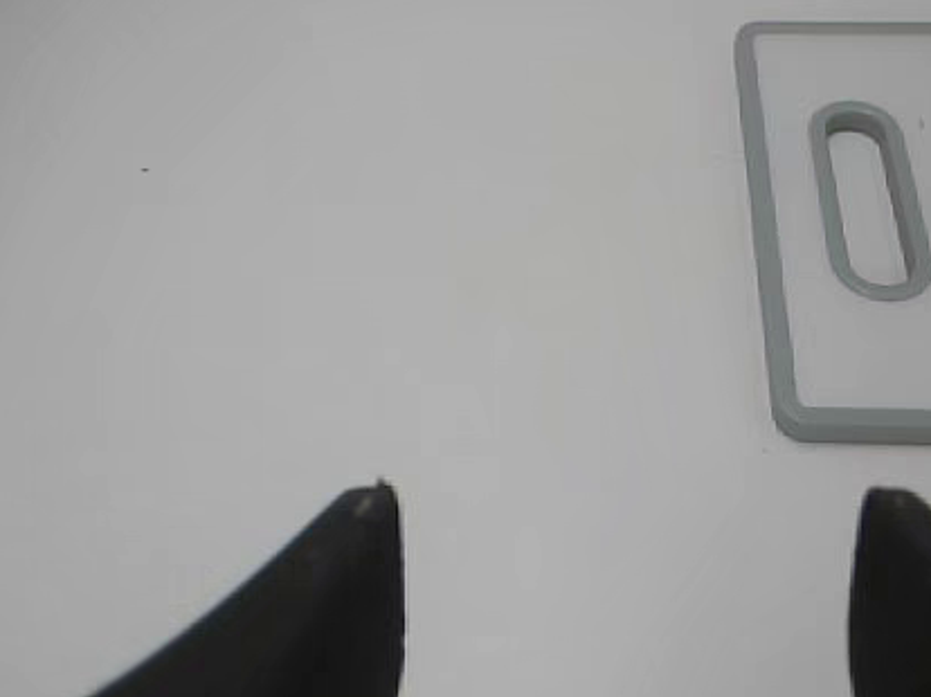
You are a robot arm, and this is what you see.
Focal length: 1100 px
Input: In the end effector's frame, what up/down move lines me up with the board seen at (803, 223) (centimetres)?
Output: down by 6.3 centimetres
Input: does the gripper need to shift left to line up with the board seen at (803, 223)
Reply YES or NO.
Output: NO
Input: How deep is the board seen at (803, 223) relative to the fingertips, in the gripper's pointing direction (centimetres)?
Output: 32.9 centimetres
